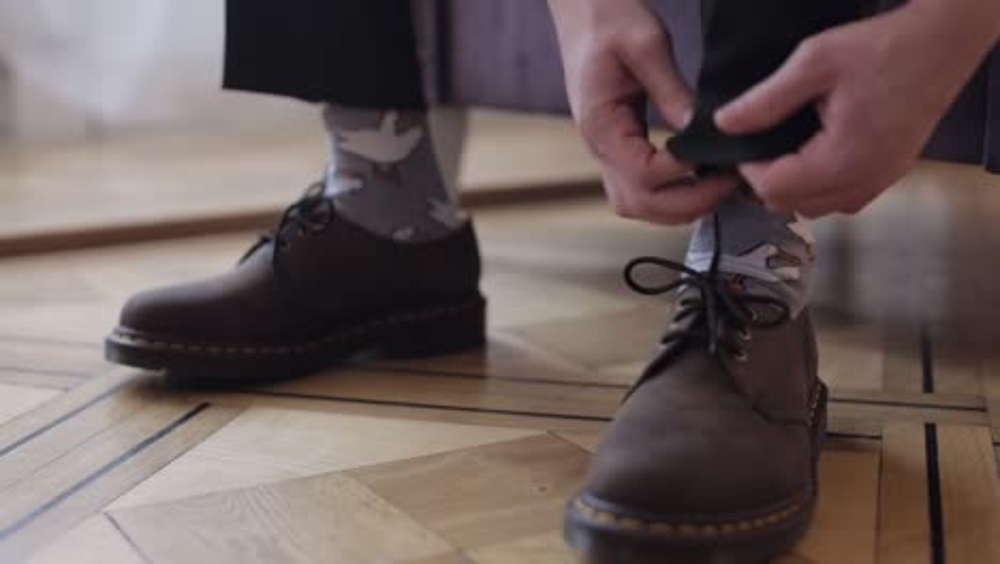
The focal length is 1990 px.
### Can you estimate how far the brown leather shoe near <310, 302> is from the black shoelace near <706, 308> (meters)? Leave out the unit.
0.38

### what depth is the black shoelace near <706, 308> at
(Unit: meters) Leave out the unit.
1.25

### Where along the depth axis is the shoe sole near <302, 353>, counting from the camera (meters)? Leave out the unit.
1.50

### How far does the patterned sock near <387, 174> lie from the point of view of this shot (meters)? Leave out the unit.
1.55

### Which is closest to the camera between pixel <849, 124> and the brown leather shoe near <310, 302>?
pixel <849, 124>

### depth of pixel <26, 477>
(Unit: meters) Leave out the unit.
1.29

### Report the depth value at pixel <708, 129>. (Unit: meters) Leave out the unit.
1.16

